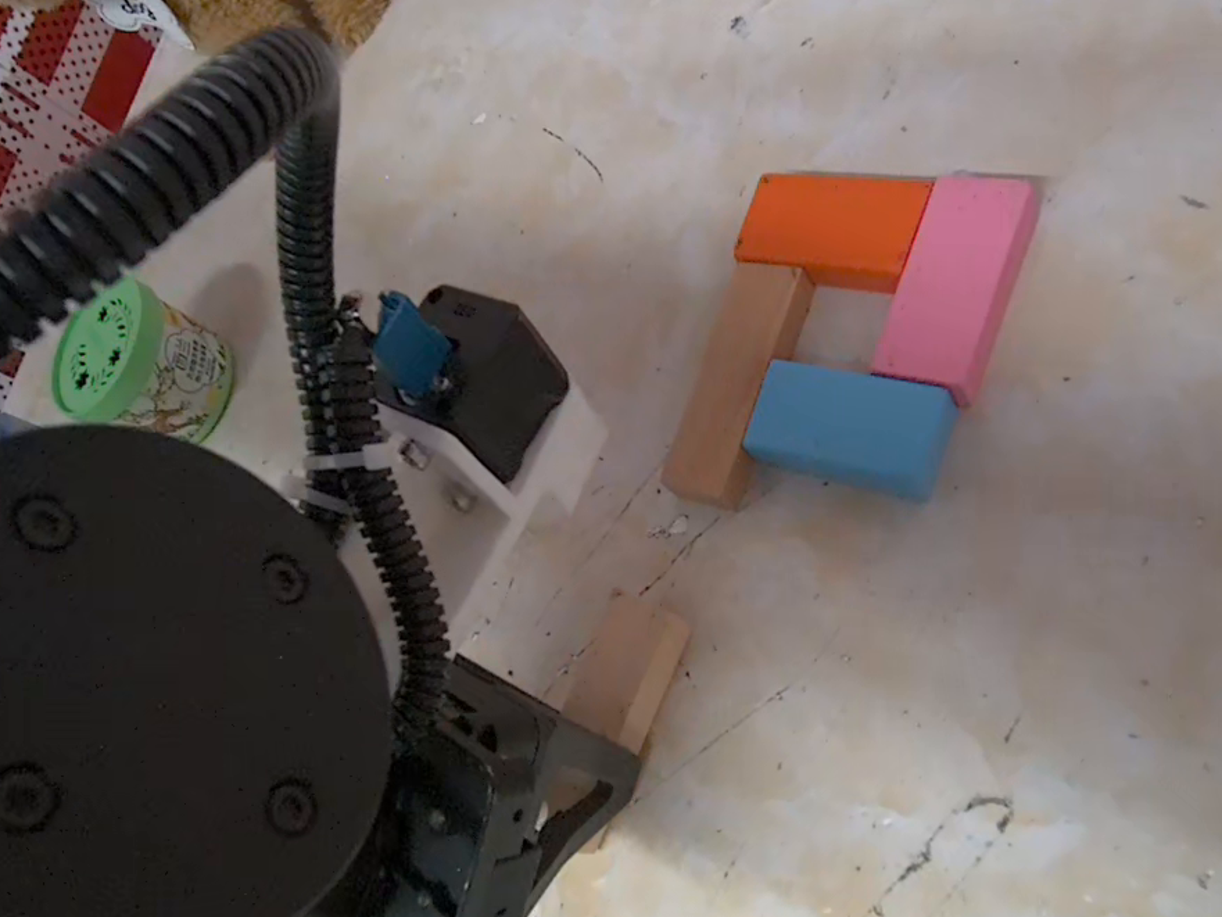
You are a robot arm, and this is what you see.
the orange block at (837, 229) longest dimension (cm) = 6
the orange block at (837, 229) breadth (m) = 0.03
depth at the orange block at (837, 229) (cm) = 29
